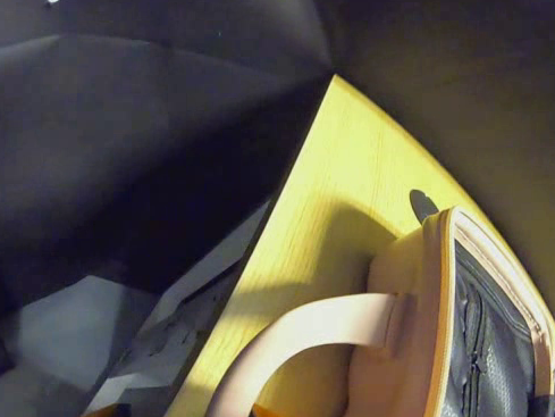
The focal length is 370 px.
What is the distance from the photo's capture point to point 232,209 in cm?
61.2

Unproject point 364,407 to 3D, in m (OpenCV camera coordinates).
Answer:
(0.043, 0.094, 0.135)

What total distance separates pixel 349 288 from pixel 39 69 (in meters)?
0.32

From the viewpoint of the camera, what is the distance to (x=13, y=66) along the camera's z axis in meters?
0.23

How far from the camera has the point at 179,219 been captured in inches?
24.00

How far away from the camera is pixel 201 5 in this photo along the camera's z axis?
0.940ft

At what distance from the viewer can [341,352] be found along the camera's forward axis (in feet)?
0.56

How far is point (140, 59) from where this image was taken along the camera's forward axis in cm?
32.2

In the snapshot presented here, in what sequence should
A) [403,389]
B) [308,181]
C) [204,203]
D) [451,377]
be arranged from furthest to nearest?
[204,203] → [308,181] → [451,377] → [403,389]

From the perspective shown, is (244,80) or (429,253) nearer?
(429,253)

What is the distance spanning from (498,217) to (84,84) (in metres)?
0.53

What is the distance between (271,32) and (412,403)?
36.6cm

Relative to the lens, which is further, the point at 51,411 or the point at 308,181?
the point at 51,411

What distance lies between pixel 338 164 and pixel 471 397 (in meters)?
0.21

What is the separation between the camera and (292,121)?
1.579 ft

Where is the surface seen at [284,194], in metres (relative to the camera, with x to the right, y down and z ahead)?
(0.004, -0.010, 0.229)

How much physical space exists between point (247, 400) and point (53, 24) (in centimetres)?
32.8

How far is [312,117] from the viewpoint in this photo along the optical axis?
324mm

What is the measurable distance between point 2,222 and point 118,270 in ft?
1.25

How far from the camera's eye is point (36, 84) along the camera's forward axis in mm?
264

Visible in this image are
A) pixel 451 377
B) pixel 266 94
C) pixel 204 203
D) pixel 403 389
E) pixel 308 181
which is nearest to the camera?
pixel 403 389

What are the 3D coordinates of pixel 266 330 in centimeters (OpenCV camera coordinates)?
(-0.3, 4.8, 12.2)
